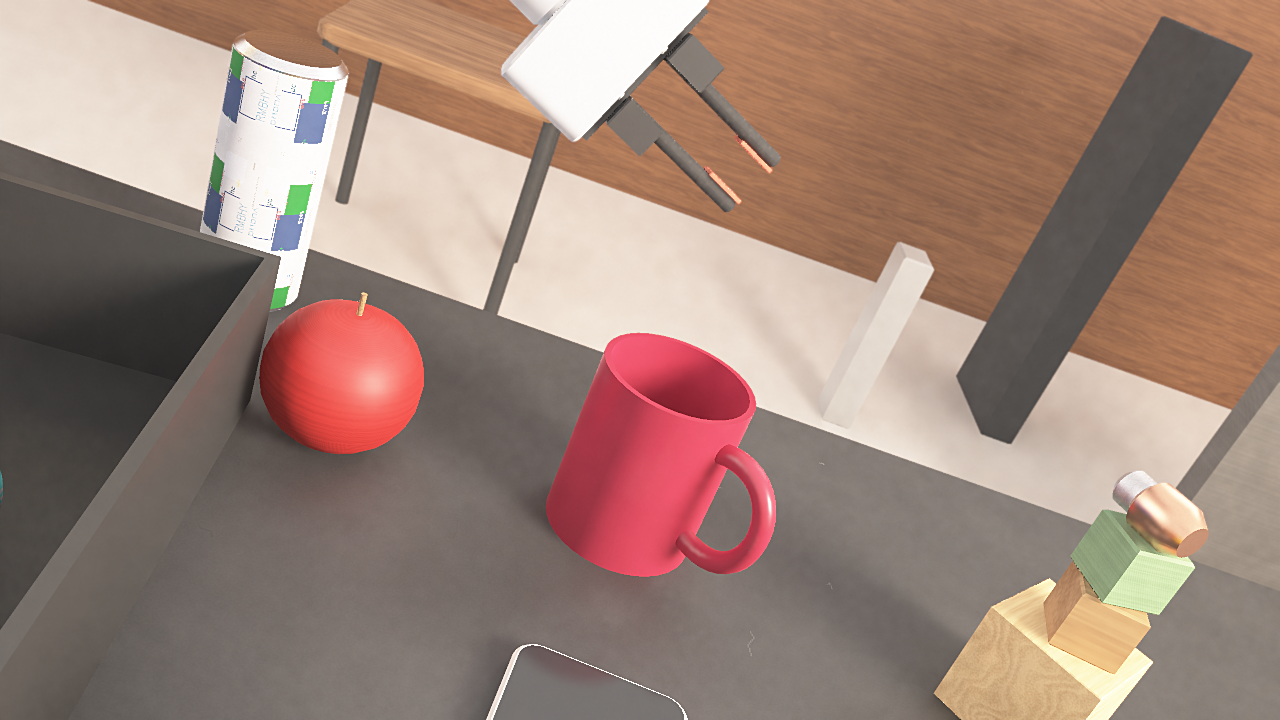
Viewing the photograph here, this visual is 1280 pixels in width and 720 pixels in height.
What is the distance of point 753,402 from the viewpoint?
46.8 centimetres

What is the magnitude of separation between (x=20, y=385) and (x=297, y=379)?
0.113m

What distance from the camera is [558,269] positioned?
2.357m

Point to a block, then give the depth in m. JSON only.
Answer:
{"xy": [1091, 623], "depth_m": 0.432}

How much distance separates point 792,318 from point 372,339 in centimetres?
220.3

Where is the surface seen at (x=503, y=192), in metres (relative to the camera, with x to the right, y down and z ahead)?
(-0.339, -0.416, 2.639)

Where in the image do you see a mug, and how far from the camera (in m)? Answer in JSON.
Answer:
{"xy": [658, 461], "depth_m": 0.443}

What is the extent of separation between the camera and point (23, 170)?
1.938ft

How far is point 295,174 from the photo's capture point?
512 millimetres

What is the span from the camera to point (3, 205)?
0.432 m

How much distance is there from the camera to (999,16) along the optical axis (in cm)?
270.7

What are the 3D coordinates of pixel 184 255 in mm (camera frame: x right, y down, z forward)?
(-191, -44, 444)

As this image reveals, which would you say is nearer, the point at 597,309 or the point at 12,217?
the point at 12,217

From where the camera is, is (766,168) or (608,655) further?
(766,168)

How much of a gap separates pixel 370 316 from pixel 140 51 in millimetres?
2519

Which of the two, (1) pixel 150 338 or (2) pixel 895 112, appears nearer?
(1) pixel 150 338

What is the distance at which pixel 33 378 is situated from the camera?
0.442 m

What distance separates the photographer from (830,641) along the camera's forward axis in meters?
0.482

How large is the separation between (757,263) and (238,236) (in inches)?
93.95
